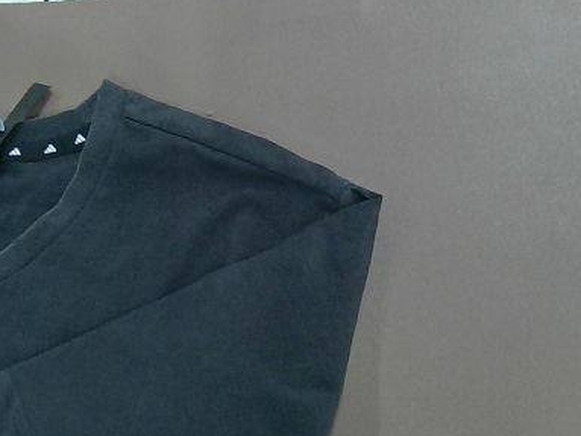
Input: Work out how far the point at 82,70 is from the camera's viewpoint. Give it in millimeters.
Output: Close to 396 mm.
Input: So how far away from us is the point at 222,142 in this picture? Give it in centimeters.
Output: The camera is 35.6 cm from the point at 222,142.
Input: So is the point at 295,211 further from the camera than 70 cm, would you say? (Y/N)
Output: N
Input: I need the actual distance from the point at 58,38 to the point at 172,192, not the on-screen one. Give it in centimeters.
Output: Roughly 12.7 cm in a straight line.
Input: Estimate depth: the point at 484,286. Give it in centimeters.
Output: That's 31.9 cm.
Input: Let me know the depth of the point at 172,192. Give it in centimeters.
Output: It's about 35.9 cm away.
